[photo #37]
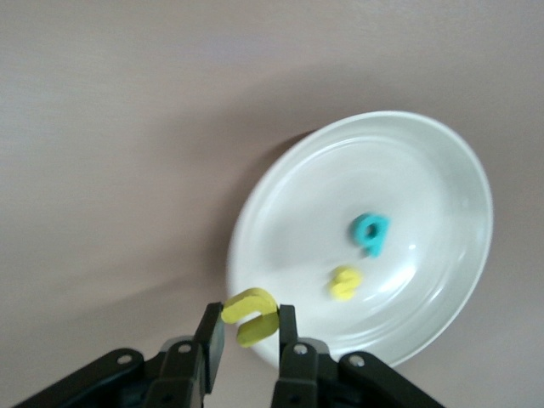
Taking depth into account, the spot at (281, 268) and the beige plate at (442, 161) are 14 centimeters apart.
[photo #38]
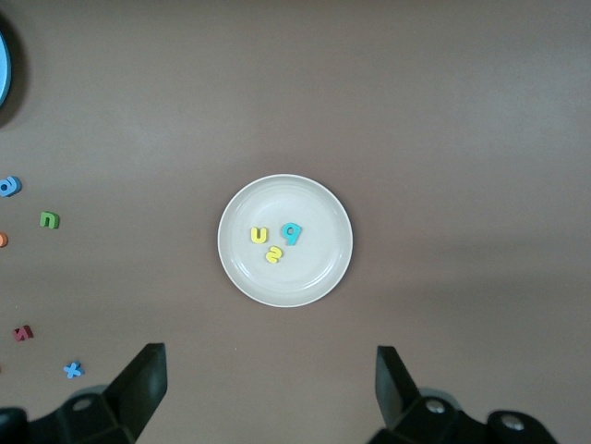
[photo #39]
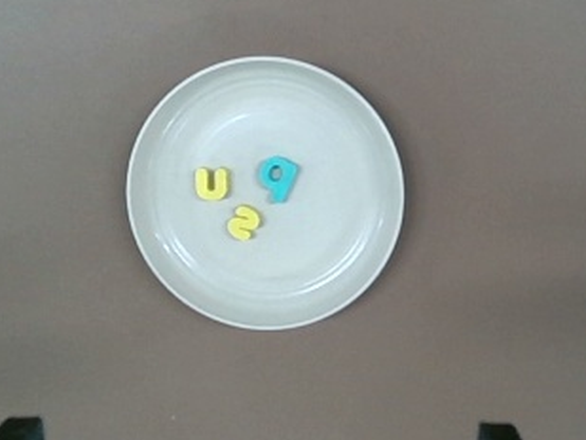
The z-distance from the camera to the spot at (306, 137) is 53 centimeters.
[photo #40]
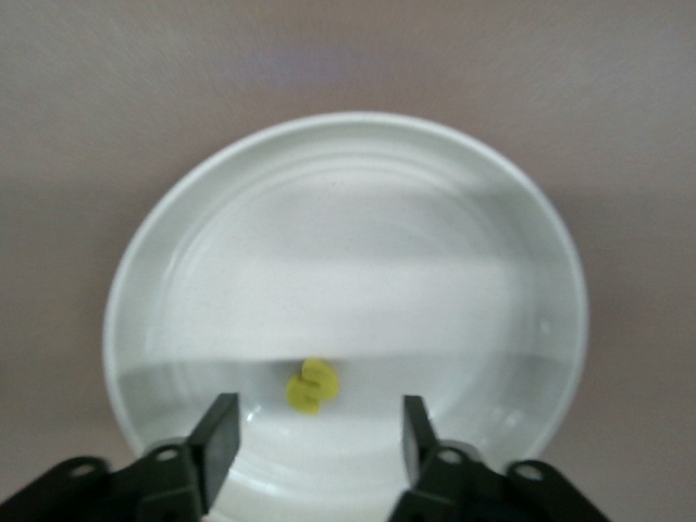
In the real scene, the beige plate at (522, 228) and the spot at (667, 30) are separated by 10 centimeters, point to point.
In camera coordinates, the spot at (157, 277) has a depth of 16 centimeters.
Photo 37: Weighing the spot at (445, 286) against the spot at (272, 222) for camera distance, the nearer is the spot at (272, 222).
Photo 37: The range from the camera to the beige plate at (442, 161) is 23 centimeters.
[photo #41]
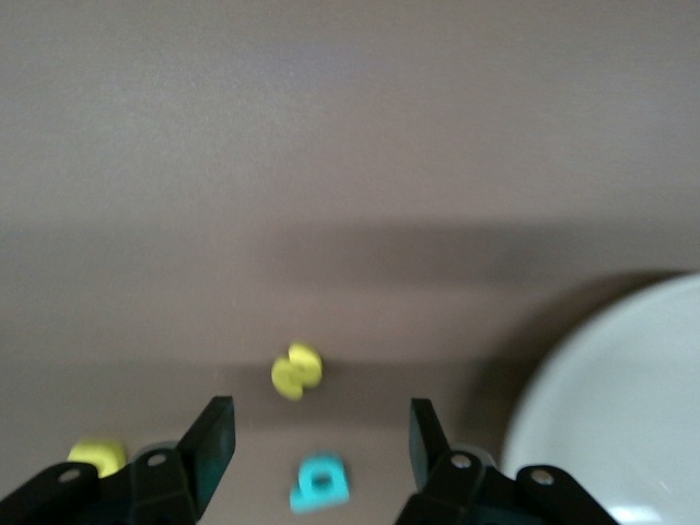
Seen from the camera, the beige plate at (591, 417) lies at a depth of 21 centimeters.
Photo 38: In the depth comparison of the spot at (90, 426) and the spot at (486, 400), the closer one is the spot at (90, 426).
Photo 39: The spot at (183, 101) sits 52 centimeters from the camera.
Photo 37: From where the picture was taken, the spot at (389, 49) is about 22 centimeters away.
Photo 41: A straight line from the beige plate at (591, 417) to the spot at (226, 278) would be 19 centimeters long.
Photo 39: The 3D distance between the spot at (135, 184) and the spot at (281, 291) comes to 13 centimeters.
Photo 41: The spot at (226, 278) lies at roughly 20 centimeters from the camera.
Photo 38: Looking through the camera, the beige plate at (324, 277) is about 54 centimeters away.
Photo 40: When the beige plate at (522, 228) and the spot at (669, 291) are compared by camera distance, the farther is the spot at (669, 291).
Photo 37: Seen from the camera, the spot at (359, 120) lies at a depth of 20 centimeters.
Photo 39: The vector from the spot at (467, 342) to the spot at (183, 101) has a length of 28 centimeters.
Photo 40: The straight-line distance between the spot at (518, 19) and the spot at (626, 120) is 7 centimeters.
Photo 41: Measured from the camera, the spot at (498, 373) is 21 centimeters away.
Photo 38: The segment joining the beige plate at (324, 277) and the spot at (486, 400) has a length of 33 centimeters.
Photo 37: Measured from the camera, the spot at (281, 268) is 23 centimeters away.
